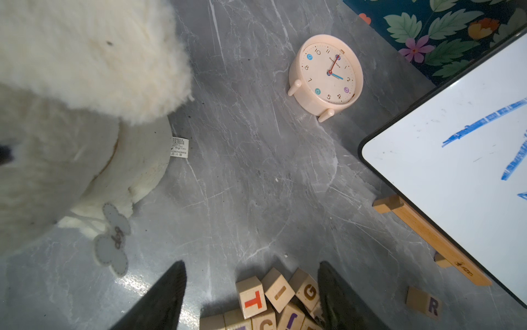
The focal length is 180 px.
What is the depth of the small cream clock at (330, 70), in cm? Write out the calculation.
Physical size ≈ 13.0 cm
Edges: (301, 105), (350, 48)
Apparent size = sqrt((350 - 301)^2 + (105 - 48)^2) = 75 px
Distance = focal length * physical size / apparent size = 180 * 13.0 / 75 = 31.2 cm
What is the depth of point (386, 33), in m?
0.408
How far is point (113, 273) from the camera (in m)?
0.129
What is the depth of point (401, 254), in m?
0.322
